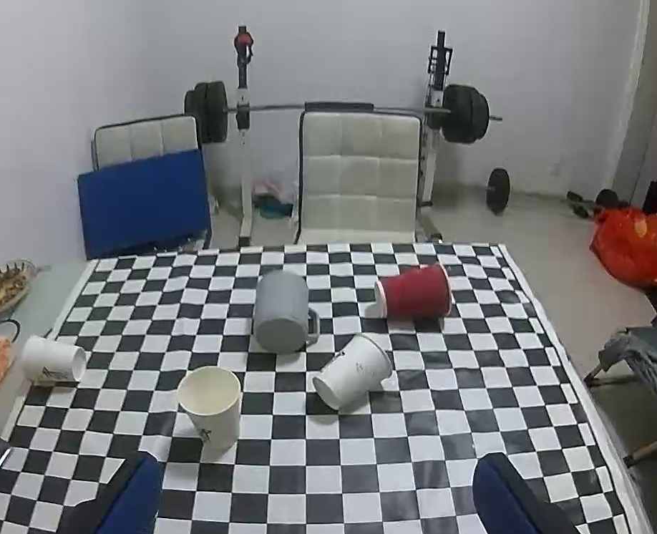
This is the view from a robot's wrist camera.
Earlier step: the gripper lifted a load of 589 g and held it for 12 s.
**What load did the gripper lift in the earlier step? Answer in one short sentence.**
The gripper lifted a load of 589 g.

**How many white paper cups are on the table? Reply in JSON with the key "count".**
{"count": 3}

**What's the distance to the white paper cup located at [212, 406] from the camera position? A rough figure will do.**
0.5 meters

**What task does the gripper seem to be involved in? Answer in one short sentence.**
It seems to be about to pick up or arrange the cups on the table.

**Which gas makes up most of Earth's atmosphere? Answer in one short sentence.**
Nitrogen makes up most of Earth's atmosphere.

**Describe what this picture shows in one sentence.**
A gripper faces a table with a black-and-white checkered cover holding a grey mug and several paper cups, with chairs and a barbell on a rack behind it.

